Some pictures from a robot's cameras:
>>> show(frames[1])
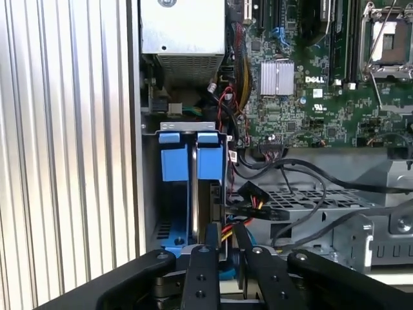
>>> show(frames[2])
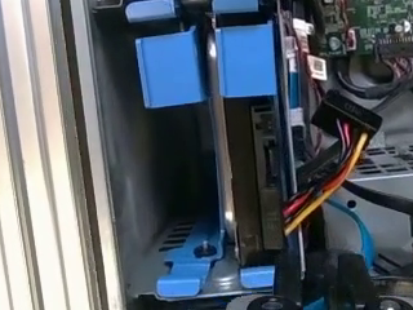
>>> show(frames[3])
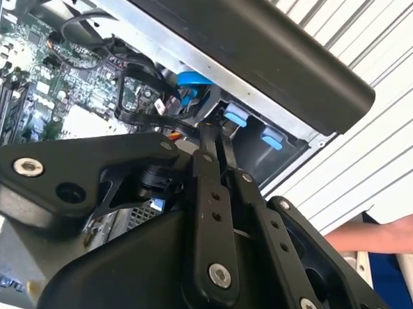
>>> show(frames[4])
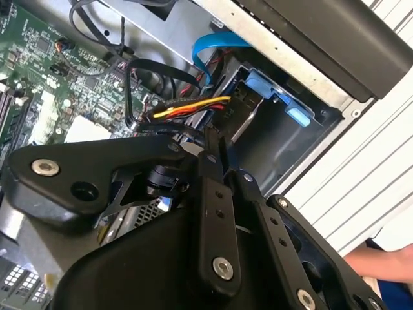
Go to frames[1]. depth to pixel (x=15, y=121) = 0.345 m
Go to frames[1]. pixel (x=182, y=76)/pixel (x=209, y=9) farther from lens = pixel (x=182, y=76)
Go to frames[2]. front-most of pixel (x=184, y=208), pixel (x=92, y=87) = pixel (x=92, y=87)
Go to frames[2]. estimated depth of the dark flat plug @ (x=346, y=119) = 0.181 m
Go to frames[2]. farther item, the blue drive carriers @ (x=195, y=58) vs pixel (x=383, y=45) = pixel (x=383, y=45)
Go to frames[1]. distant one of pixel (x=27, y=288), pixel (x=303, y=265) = pixel (x=27, y=288)
